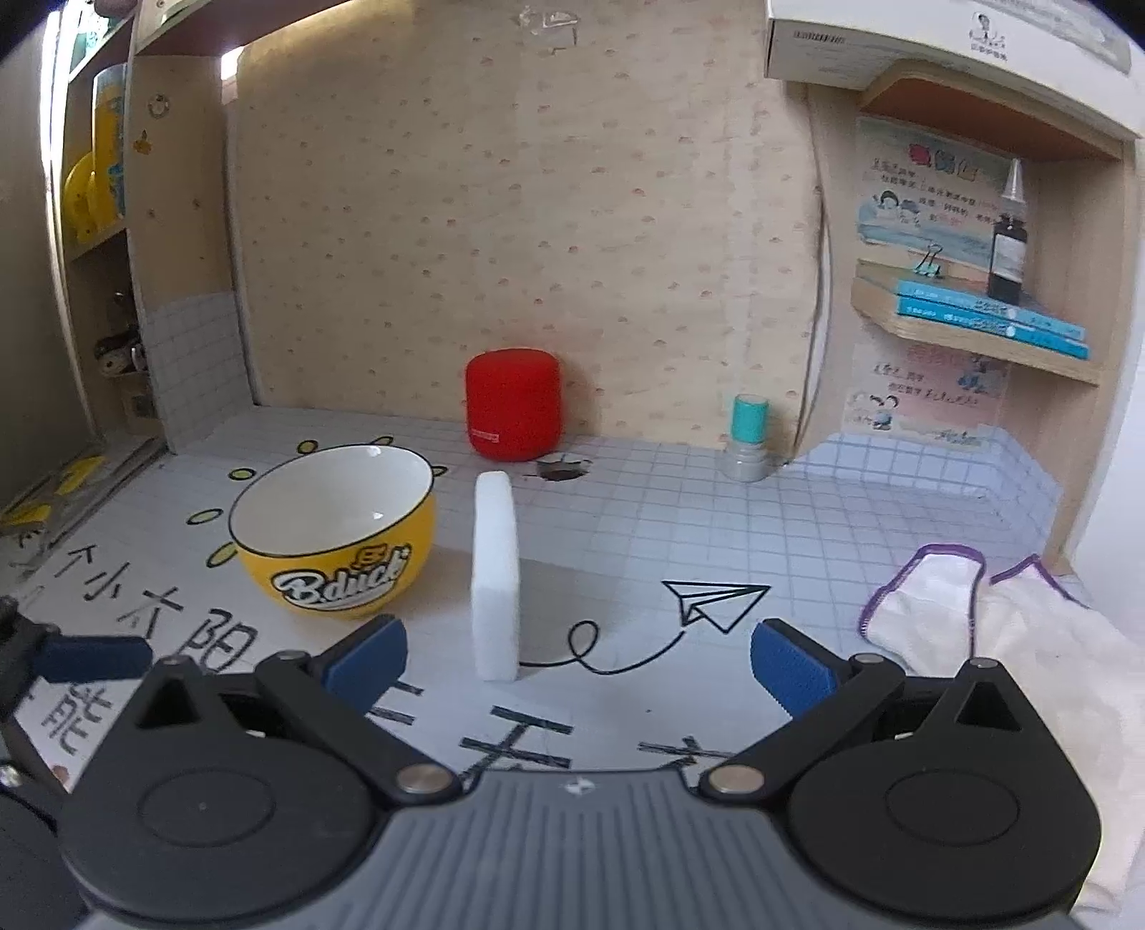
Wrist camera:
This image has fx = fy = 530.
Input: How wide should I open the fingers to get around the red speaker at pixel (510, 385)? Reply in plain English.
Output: It measures about 7.7 cm.
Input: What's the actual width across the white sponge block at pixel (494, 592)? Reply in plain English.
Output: Just about 2.0 cm.
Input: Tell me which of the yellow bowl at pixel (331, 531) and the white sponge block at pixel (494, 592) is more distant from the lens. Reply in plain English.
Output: The yellow bowl is further away.
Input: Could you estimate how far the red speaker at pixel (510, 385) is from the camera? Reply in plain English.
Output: 40.4 cm, roughly.
